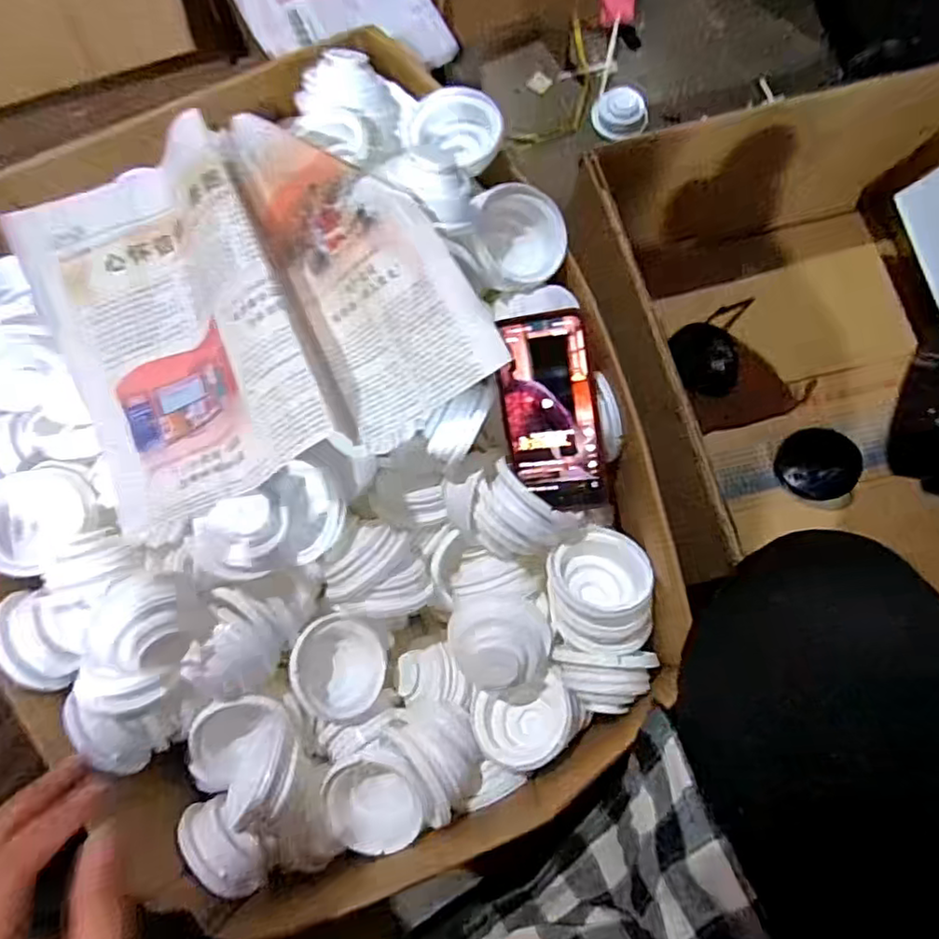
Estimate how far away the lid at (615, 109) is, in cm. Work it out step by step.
Edge pixels: (589, 113), (648, 113)
True size ≈ 8.8 cm
Size in pixels = 648 - 589 = 59 px
Focal length ≈ 640 px
Distance = focal length * true size / size in pixels = 640 * 8.8 / 59 = 95.5 cm
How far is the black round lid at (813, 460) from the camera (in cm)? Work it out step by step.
Edge pixels: (772, 466), (864, 466)
True size ≈ 11.4 cm
Size in pixels = 864 - 772 = 92 px
Distance = focal length * true size / size in pixels = 640 * 11.4 / 92 = 79.3 cm
